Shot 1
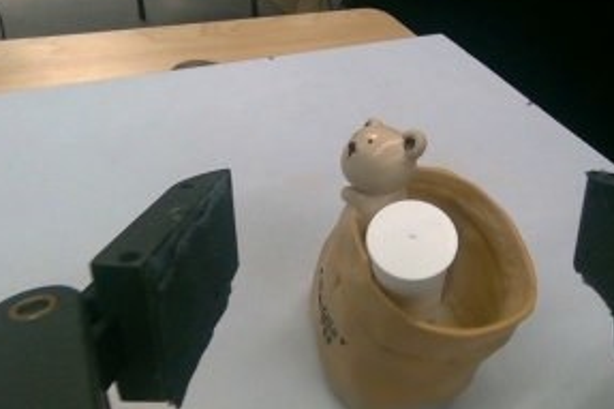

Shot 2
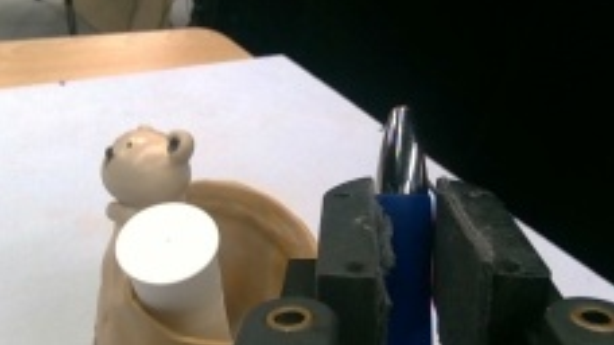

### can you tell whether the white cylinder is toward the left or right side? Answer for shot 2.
left

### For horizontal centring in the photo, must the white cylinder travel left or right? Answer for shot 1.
left

